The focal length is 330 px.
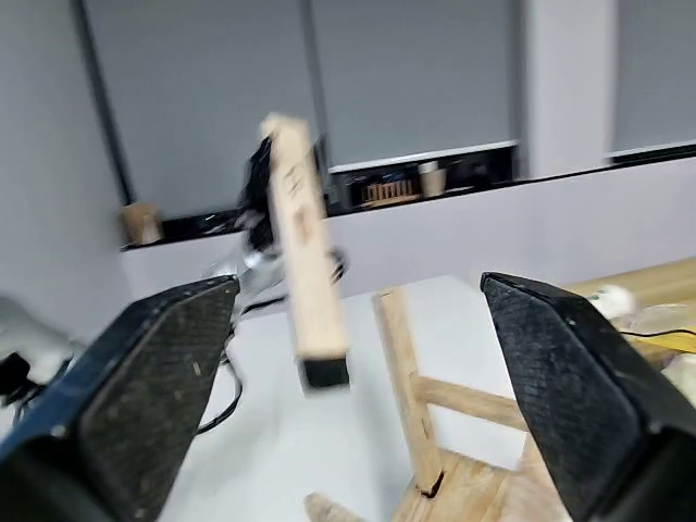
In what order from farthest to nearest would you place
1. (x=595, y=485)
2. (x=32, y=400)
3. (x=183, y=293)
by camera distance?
(x=32, y=400)
(x=183, y=293)
(x=595, y=485)

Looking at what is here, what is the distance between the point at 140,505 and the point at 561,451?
0.084m

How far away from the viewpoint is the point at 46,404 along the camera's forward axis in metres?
0.057

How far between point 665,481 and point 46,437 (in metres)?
0.093

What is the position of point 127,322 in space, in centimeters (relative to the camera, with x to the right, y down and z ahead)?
(-4.6, 1.0, 6.8)

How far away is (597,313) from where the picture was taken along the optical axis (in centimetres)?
6.6

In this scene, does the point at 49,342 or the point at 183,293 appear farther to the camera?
the point at 49,342

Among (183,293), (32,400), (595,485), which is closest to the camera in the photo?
(595,485)

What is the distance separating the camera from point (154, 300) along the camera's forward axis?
0.073 m

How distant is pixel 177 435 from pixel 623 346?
0.293 feet

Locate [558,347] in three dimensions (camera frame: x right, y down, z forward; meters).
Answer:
(0.040, 0.014, 0.064)

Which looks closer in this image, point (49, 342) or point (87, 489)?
point (87, 489)

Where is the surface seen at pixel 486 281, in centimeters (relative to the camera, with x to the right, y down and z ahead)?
(4.0, 0.2, 9.9)

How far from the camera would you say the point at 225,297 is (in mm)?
89

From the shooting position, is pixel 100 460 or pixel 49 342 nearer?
pixel 100 460

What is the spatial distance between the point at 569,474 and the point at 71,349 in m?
0.449

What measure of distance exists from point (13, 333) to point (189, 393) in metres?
0.377

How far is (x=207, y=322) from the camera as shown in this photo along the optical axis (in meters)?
0.080

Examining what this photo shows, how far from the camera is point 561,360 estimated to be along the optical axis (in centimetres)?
6.3

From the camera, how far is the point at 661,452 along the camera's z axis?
4.5 centimetres

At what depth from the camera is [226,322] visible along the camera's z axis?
0.293 ft

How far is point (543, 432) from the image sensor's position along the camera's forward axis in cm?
7.0

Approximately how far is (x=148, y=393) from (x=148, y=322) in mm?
14
